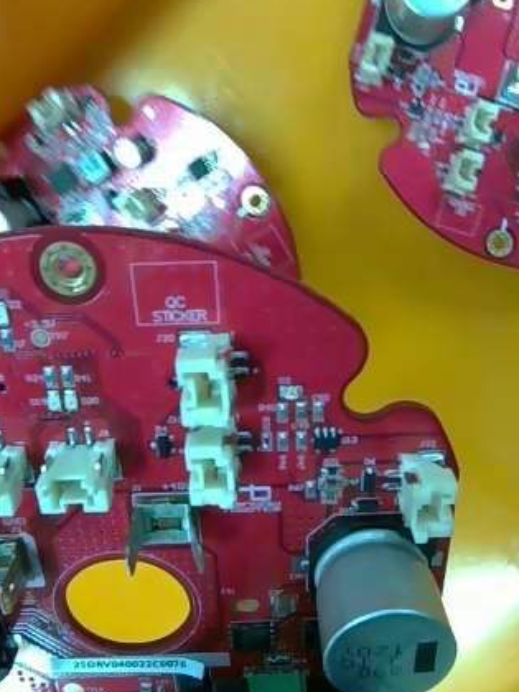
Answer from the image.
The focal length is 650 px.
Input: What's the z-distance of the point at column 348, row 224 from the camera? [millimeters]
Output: 166 mm
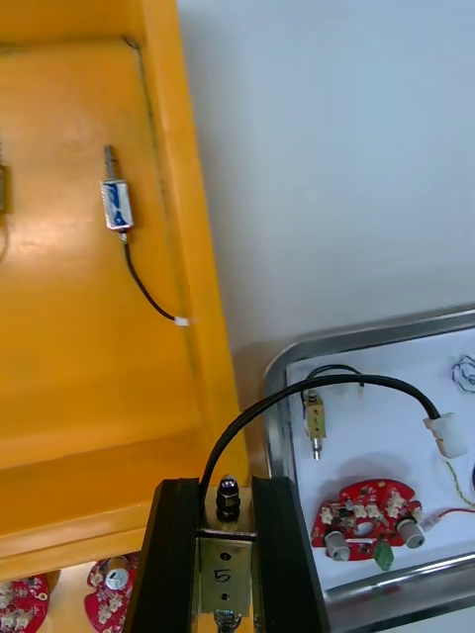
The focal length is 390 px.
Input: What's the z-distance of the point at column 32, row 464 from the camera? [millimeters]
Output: 276 mm
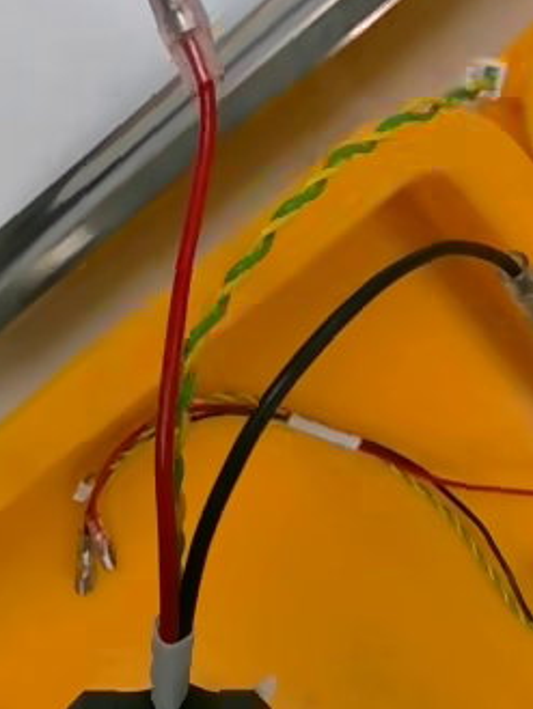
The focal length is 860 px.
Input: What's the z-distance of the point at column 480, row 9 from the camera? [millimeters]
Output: 245 mm
